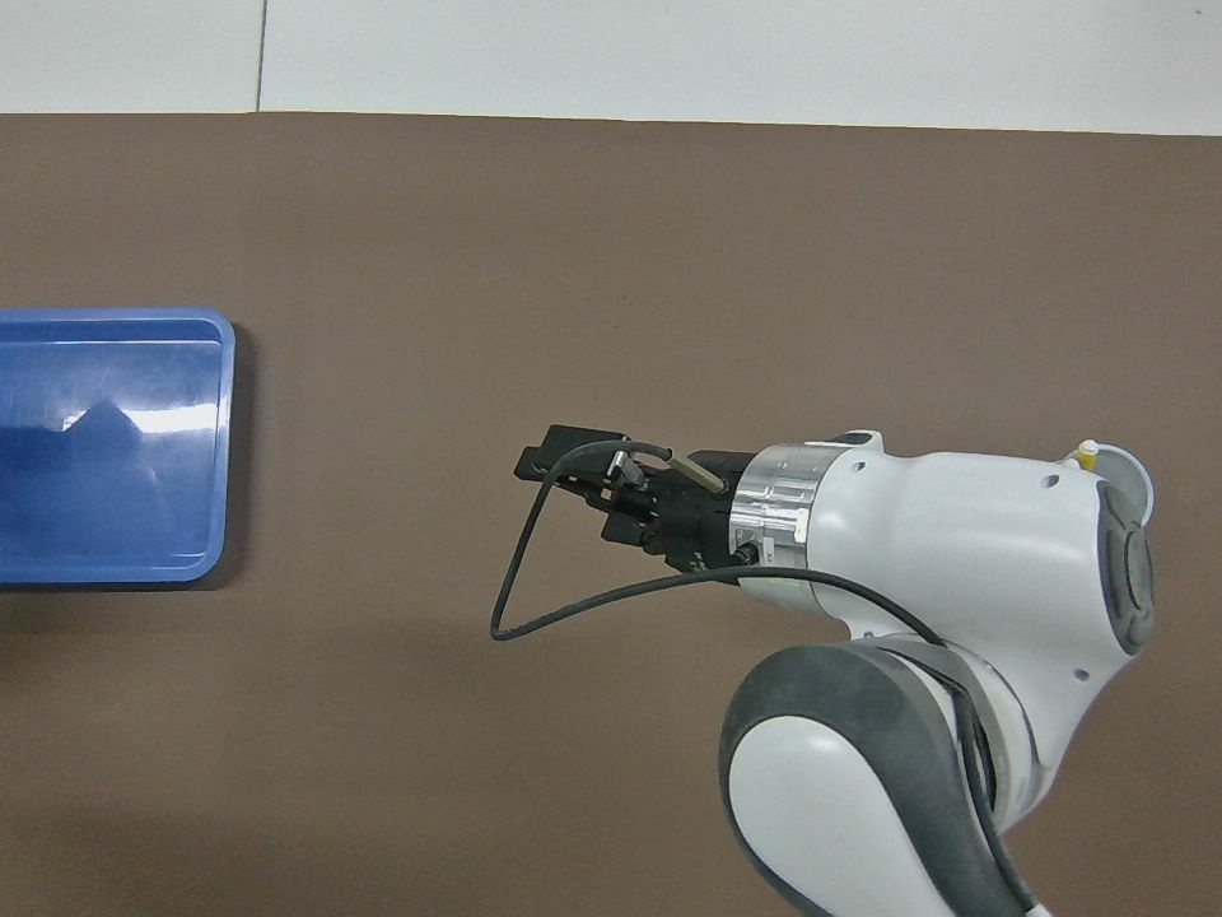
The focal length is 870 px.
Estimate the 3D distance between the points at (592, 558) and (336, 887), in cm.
38.9
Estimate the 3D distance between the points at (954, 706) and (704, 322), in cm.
61.4
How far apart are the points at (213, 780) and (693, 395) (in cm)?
59.2
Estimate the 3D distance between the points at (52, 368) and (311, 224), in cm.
29.7
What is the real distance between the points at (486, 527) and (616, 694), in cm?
20.7
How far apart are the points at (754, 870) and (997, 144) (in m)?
0.849
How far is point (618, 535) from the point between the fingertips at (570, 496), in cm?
4.6
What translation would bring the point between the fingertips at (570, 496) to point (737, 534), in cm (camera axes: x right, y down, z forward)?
9.5, 1.3, -15.2
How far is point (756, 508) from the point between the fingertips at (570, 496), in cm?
18.9
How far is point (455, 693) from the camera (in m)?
0.849
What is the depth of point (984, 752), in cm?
33.4
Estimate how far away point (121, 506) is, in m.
0.860
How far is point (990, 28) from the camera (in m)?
0.958
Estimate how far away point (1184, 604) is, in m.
0.861
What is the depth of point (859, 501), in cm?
41.2
